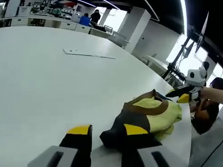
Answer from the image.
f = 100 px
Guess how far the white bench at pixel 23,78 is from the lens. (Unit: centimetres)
Approximately 15 centimetres.
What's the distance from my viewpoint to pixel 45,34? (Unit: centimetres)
I'd say 44 centimetres.
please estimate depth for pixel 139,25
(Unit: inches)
It's roughly 142 inches from the lens.
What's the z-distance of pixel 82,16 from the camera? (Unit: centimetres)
Pixel 82,16 sits about 200 centimetres away.
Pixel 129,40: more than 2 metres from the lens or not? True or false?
true
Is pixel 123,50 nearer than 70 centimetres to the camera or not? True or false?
false
